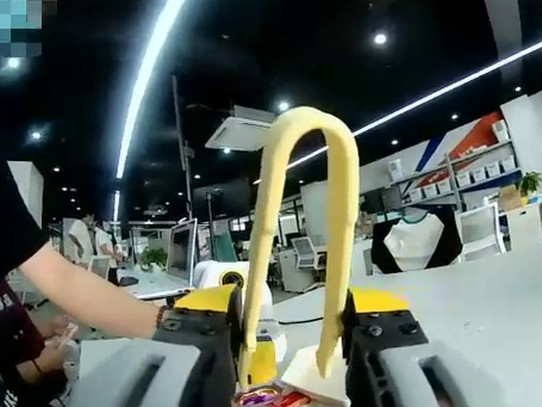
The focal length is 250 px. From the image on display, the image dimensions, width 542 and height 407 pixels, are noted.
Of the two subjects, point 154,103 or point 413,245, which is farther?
point 154,103

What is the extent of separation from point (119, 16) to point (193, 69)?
3.689 feet

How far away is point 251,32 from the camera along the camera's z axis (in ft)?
6.79

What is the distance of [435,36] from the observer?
2036 mm

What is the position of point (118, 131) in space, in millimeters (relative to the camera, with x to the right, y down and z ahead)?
(-2324, -994, 3165)

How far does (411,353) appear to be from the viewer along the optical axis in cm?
5.6

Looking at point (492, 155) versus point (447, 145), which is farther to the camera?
point (447, 145)

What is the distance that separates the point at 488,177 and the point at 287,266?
4022 millimetres

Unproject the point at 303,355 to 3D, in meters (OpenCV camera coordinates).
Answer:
(0.052, 0.280, 0.397)

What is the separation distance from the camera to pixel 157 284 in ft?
2.91

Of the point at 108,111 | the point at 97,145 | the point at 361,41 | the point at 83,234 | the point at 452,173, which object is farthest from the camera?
the point at 452,173

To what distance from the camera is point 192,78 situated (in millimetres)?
2588

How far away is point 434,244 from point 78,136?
4536 mm

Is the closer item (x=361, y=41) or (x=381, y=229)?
(x=381, y=229)

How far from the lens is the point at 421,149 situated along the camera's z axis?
15.203ft

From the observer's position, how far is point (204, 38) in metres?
2.05

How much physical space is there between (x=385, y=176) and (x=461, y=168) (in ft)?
5.85

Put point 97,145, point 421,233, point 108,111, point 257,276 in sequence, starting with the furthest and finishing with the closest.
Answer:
1. point 97,145
2. point 108,111
3. point 421,233
4. point 257,276

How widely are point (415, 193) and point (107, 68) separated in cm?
556.5

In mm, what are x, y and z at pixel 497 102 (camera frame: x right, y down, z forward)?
(4381, -1826, 3058)

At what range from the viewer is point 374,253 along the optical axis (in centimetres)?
119.5

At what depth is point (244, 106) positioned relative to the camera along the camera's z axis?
331.1cm

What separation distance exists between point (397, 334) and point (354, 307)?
0.02m
